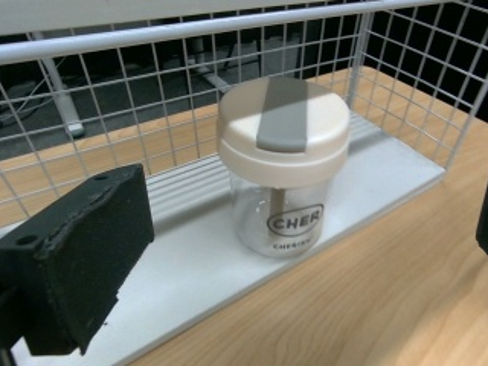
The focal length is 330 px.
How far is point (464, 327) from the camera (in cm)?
24.2
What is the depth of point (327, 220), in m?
0.287
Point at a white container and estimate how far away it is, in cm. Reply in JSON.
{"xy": [282, 131], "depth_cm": 17.4}
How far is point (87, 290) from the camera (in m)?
0.063
